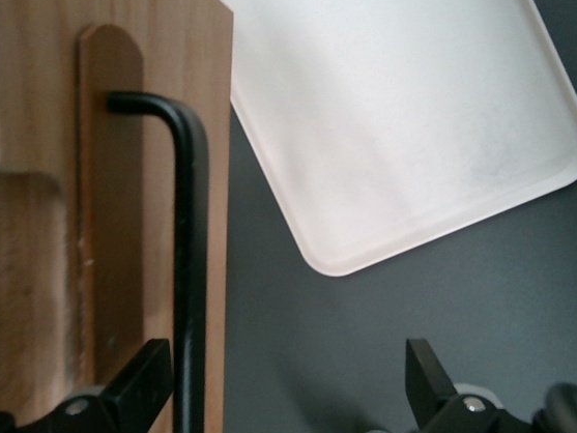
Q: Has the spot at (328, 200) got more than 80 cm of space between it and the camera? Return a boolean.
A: False
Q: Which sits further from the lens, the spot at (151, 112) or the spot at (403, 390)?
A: The spot at (403, 390).
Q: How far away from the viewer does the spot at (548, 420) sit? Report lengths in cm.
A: About 8.6 cm.
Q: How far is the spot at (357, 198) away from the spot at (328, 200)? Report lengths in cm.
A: About 2.8 cm.
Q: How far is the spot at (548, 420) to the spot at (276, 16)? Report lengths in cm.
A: About 37.3 cm.
